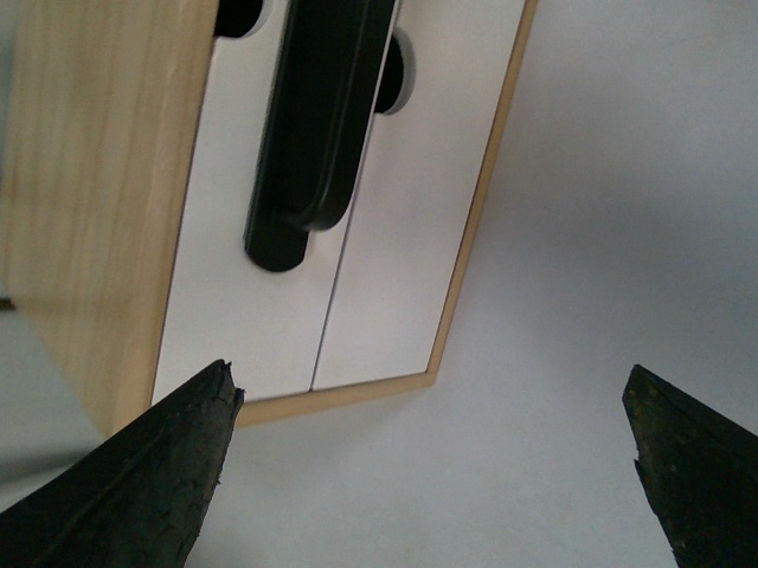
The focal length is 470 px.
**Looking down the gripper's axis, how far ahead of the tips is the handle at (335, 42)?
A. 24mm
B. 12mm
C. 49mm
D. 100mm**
D. 100mm

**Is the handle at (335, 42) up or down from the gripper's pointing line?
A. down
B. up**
B. up

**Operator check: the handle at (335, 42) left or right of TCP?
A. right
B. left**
B. left

